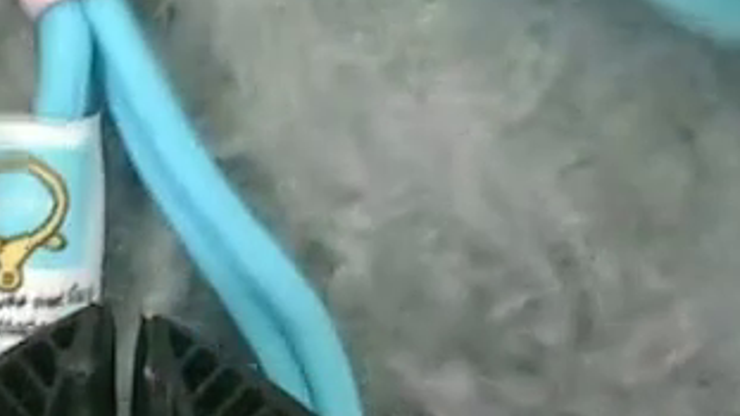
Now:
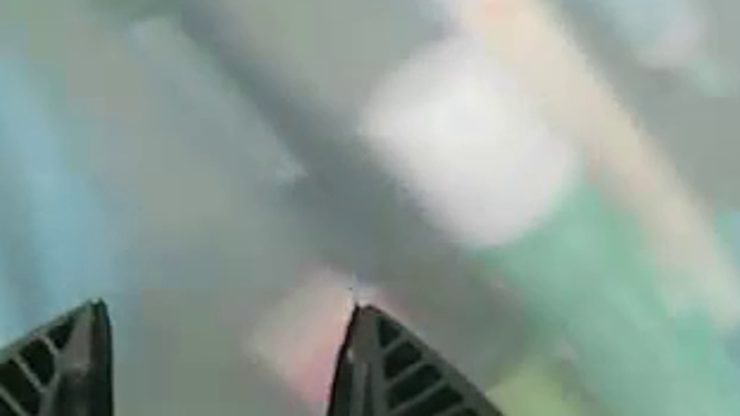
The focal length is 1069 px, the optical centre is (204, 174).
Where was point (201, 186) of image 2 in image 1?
out of view
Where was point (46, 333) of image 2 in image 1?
on the gripper
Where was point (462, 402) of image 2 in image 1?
on the gripper
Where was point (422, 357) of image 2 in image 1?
on the gripper
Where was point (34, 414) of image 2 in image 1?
on the gripper
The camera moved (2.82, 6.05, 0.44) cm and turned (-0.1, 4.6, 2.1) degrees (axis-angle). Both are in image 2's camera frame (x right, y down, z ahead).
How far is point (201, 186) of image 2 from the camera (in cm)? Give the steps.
Match in image 1: out of view, so can't triangulate
Depth by eye ≈ 15.1 cm
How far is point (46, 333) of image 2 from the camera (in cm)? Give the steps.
Match in image 1: it moves with the camera, so can't triangulate
Depth by eye ≈ 12.0 cm
